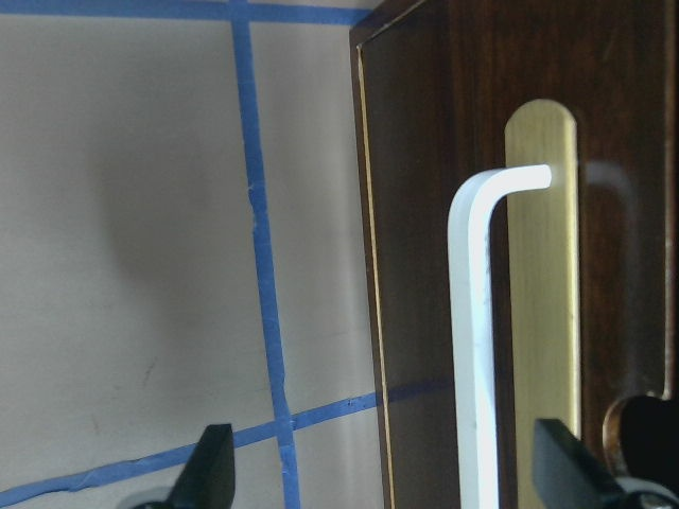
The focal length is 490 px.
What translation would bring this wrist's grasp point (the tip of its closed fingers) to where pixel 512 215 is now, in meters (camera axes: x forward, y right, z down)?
(0.011, 0.047, -0.072)

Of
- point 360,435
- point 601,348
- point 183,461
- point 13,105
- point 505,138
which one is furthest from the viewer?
point 360,435

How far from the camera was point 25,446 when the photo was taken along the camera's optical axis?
0.824 feet

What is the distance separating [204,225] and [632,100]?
21.2cm

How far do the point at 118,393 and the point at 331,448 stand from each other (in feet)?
0.440

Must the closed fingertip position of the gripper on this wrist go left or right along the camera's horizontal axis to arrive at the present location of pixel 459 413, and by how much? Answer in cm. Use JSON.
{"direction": "right", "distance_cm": 2.7}

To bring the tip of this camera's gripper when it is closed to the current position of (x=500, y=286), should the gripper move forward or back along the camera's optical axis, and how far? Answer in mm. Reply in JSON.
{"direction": "forward", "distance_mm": 22}

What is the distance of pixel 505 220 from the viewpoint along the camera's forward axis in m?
0.175

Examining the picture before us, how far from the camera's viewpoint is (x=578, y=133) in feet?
0.482

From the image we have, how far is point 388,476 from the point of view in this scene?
1.061ft

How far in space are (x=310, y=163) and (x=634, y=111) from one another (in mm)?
189

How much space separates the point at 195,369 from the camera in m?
0.280

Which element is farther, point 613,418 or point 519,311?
point 519,311

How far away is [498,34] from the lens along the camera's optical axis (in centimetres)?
17.4

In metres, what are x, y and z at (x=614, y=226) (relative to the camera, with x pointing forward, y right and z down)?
(0.140, 0.077, -0.009)

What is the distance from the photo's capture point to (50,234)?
0.808ft

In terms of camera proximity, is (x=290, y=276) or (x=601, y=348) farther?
(x=290, y=276)

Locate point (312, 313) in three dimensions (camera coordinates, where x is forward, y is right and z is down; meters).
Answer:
(0.302, -0.018, 0.035)

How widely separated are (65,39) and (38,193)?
7.7cm

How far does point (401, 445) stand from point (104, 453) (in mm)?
169

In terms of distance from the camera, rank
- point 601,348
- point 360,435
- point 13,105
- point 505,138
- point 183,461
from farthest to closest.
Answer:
point 360,435 → point 183,461 → point 13,105 → point 505,138 → point 601,348

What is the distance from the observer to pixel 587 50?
14.1 cm

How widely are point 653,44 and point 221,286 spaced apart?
0.743ft

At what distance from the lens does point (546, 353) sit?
0.165 m

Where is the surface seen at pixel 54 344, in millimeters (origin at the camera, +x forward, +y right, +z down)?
(252, -147, 45)

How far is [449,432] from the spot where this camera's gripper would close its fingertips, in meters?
0.101

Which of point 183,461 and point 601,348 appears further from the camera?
point 183,461
